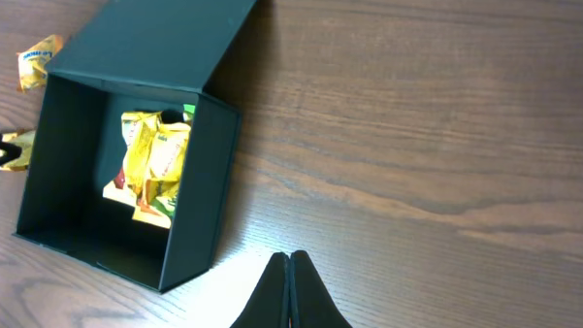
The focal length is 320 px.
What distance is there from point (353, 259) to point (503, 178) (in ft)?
0.499

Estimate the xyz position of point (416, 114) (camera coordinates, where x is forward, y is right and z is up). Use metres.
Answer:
(0.300, 0.119, 0.048)

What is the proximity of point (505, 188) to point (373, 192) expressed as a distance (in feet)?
0.366

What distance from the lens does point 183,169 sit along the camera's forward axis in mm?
274

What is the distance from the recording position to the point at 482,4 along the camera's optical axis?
11.45 inches

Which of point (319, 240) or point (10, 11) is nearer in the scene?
point (319, 240)

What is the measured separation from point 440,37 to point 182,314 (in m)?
0.399

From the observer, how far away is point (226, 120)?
32.2cm

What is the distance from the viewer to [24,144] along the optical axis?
40.5 centimetres

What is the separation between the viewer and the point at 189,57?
0.972ft

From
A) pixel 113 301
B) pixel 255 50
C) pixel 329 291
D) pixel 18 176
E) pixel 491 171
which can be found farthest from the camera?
pixel 18 176

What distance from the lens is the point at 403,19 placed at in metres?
0.310

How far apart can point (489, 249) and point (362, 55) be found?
21.4 centimetres

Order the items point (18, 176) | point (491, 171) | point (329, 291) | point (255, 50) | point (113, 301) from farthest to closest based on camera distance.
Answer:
point (18, 176) → point (113, 301) → point (255, 50) → point (329, 291) → point (491, 171)

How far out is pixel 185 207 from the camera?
0.284 metres

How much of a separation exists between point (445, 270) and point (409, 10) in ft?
0.817

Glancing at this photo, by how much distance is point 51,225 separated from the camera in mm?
362

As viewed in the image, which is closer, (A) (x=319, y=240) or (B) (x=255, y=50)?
(A) (x=319, y=240)

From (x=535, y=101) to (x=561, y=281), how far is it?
0.151 metres

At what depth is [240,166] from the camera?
347 mm

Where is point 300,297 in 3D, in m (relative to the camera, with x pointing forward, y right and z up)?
(0.066, 0.002, -0.028)

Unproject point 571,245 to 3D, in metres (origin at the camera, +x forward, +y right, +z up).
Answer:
(0.260, 0.229, -0.066)
